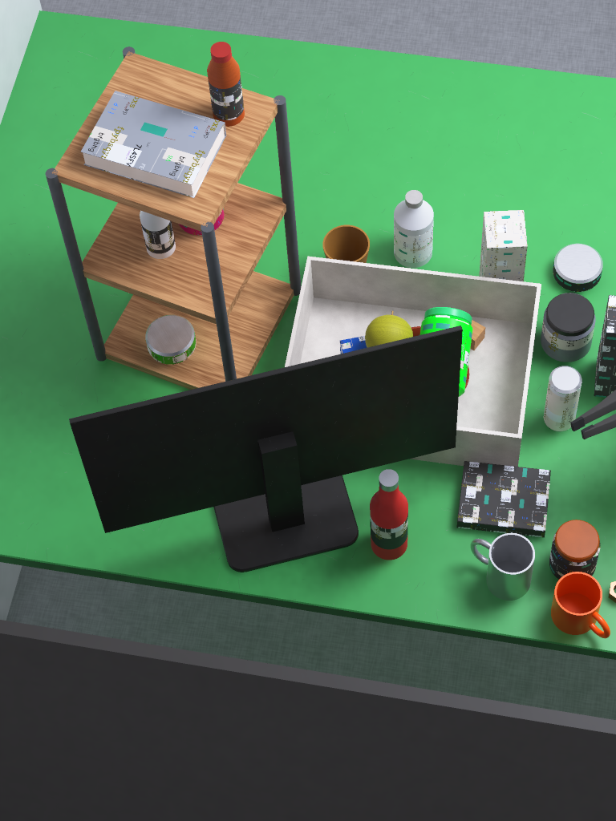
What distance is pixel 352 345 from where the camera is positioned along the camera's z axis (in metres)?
3.032

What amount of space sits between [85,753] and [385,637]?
1055mm

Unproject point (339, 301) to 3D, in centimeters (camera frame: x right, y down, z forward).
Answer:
(5.6, -19.1, 316.5)

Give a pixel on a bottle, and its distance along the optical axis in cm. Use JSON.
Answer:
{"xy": [157, 236], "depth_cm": 284.5}

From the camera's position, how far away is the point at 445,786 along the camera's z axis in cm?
275.3

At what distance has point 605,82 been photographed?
338.7cm

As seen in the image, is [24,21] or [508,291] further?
[24,21]

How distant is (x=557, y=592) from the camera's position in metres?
2.825

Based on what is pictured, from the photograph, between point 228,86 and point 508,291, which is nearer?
point 228,86

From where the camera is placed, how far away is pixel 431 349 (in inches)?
103.15

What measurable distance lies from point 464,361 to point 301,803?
0.780 m

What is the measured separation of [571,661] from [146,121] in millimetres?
1693

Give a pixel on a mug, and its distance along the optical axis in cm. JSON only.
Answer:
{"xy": [507, 564], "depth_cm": 290.0}

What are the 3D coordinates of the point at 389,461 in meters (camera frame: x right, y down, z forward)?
(0.131, 0.082, 2.889)

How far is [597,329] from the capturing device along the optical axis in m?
3.119

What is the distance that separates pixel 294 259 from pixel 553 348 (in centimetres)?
46.7

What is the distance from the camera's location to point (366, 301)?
10.343 ft

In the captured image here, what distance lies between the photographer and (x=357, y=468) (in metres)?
2.882

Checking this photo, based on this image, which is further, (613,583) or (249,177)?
(249,177)
